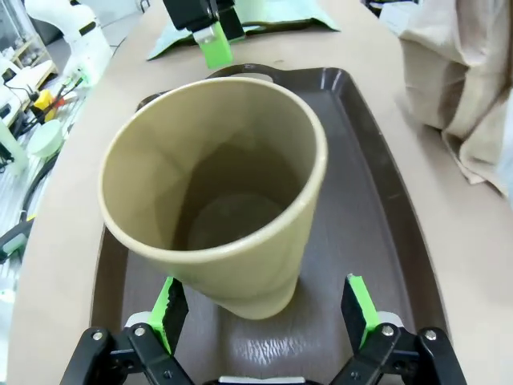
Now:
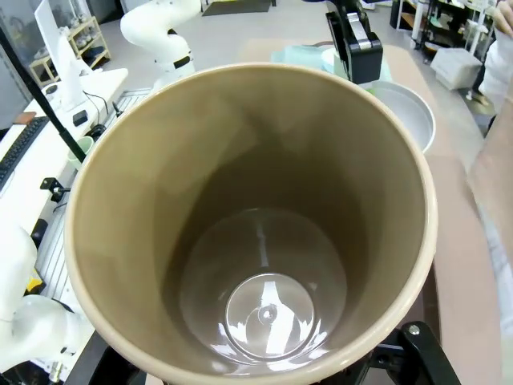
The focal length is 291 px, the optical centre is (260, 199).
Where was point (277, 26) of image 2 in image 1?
hidden
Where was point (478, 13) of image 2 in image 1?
out of view
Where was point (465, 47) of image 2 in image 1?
[412, 1]
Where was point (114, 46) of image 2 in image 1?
[61, 61]
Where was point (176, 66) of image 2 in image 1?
[82, 33]
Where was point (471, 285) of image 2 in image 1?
[455, 168]
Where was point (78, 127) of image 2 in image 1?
[4, 119]
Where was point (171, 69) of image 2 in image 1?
[78, 37]
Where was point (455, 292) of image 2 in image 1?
[432, 178]
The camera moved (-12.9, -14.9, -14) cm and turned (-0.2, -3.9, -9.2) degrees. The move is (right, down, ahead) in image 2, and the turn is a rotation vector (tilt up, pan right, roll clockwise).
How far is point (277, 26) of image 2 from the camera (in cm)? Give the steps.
In image 1: hidden, so can't triangulate
Depth: about 283.5 cm
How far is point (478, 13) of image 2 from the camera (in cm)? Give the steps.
In image 1: out of view, so can't triangulate
Depth: about 182.8 cm
